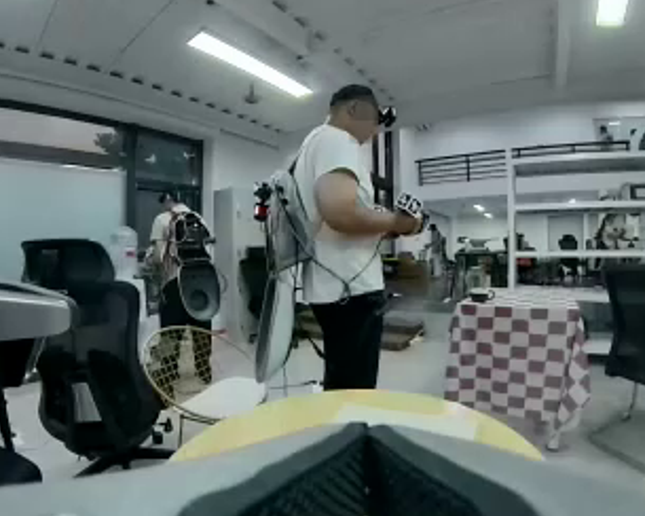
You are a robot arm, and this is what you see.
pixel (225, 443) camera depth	513 millimeters.
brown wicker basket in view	False.
